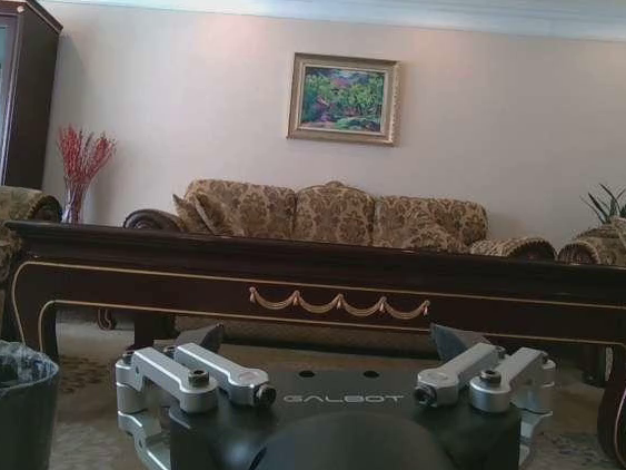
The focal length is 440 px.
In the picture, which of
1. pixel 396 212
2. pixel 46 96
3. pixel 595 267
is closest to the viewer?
pixel 595 267

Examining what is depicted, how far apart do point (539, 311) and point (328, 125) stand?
2.416 meters

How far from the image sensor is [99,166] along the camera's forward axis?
123.30 inches

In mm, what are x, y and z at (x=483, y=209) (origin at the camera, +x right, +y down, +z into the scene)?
(1142, -168, 2938)

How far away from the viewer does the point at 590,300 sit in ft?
3.636

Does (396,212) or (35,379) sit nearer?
(35,379)

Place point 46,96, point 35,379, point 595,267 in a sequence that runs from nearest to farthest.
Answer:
point 35,379 → point 595,267 → point 46,96

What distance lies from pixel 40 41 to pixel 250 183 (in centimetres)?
183.0

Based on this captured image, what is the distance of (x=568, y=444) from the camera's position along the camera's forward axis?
122.9cm

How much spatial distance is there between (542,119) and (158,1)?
305.0 cm

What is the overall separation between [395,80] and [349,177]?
0.810 meters

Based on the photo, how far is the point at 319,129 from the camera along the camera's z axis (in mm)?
3250

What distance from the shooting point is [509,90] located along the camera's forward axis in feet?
10.783

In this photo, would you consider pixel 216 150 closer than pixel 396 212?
No

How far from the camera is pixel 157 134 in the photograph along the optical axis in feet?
10.601

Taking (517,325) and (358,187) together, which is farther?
(358,187)

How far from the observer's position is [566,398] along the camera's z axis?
169.2 centimetres

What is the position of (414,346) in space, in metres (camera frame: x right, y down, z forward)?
(0.515, 0.570, 2.231)

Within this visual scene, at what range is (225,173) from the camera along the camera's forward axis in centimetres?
322.0

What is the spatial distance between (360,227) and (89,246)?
202.4 centimetres

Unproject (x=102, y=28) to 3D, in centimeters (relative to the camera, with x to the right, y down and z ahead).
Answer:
(-160.8, -158.1, 327.8)

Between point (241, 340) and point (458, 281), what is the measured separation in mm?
1428

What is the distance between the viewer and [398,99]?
327.4cm
